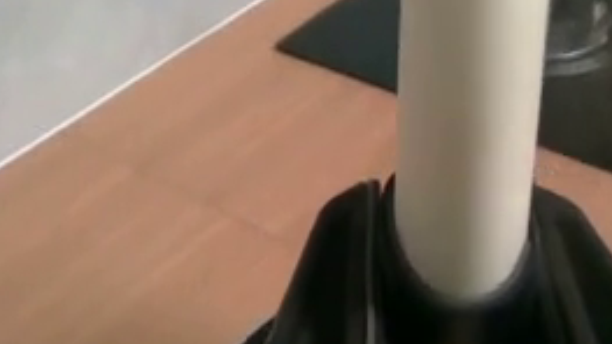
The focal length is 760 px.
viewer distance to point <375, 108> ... 604 mm.
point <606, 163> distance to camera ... 531 mm.
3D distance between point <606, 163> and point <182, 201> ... 305 mm.
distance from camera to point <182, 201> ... 537 mm.
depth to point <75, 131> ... 613 mm.
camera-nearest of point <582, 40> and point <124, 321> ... Point <124, 321>.
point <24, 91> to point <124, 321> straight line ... 216 mm.
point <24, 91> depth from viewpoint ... 582 mm.
